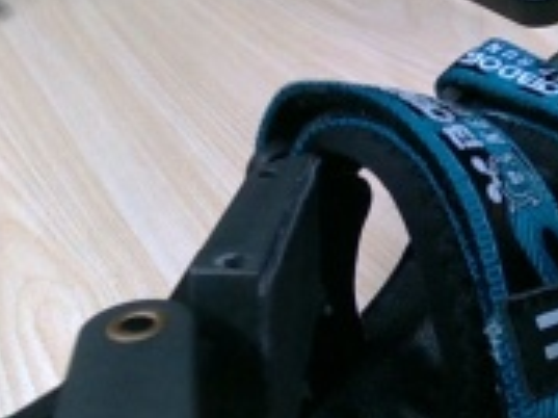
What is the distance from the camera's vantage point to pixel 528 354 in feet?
0.280

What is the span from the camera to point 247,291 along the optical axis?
0.231 feet

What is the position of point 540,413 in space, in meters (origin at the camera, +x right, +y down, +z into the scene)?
(0.034, 0.026, 0.085)

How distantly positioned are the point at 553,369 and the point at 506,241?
0.058ft

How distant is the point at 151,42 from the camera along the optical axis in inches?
12.45

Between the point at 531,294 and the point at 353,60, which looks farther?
the point at 353,60

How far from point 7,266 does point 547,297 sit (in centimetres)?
21.1

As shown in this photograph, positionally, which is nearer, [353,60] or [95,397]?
[95,397]

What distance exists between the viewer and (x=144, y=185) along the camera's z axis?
255 millimetres

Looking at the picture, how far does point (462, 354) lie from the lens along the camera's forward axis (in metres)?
0.086

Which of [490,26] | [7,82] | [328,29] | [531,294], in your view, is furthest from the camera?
[7,82]

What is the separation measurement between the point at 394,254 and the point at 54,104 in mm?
186

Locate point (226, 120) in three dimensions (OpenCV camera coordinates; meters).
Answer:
(-0.019, -0.034, 0.260)

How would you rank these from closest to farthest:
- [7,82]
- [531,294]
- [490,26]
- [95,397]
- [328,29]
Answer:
[95,397] → [531,294] → [490,26] → [328,29] → [7,82]

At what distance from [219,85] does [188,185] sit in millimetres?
51

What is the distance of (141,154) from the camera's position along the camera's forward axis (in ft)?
0.874

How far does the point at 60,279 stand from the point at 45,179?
5.5cm

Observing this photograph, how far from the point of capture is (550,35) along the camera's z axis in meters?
0.223

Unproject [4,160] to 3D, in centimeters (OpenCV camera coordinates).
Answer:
(-11.0, -2.1, 29.9)

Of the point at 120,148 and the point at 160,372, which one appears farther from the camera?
the point at 120,148

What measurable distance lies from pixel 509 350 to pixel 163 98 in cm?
22.3

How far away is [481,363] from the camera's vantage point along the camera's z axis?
0.281ft

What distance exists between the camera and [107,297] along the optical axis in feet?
0.742
